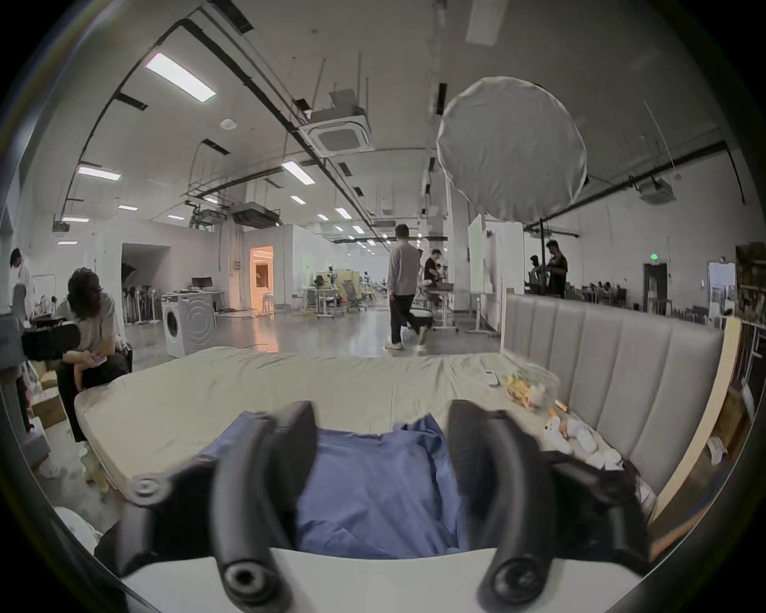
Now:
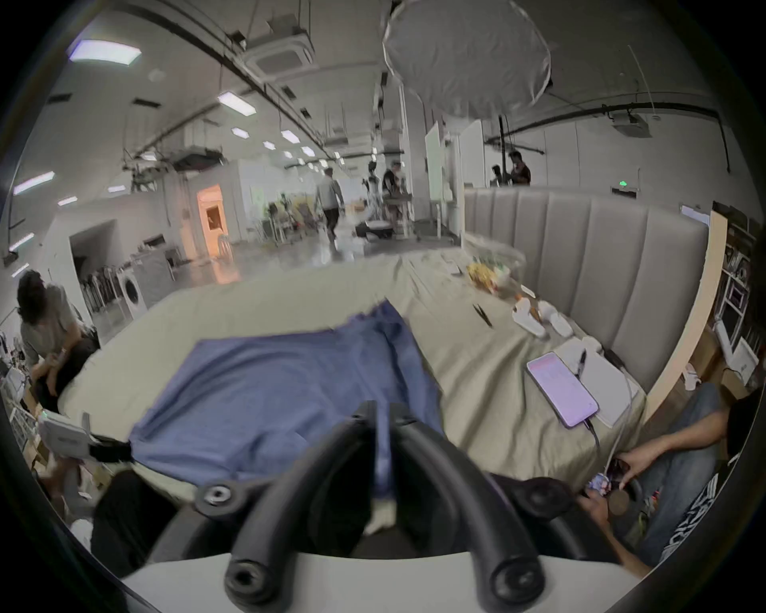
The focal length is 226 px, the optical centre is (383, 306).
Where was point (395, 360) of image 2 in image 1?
[434, 474]
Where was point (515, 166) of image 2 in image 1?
[553, 256]
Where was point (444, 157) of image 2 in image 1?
[486, 249]
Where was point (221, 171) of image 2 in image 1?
[275, 233]
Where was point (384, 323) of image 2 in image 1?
[426, 436]
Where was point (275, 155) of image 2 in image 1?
[326, 226]
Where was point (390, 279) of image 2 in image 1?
[432, 385]
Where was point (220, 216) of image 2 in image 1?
[269, 275]
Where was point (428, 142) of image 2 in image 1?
[471, 232]
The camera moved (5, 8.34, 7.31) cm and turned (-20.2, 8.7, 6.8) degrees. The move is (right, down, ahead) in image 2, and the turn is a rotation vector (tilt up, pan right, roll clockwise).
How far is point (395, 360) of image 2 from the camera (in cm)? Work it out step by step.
Match in image 1: (434, 474)
Lens distortion: too large to triangulate
Estimated depth ≈ 43.4 cm
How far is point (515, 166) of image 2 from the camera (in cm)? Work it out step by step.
Match in image 1: (553, 256)
Lens distortion: too large to triangulate
Estimated depth ≈ 306.3 cm
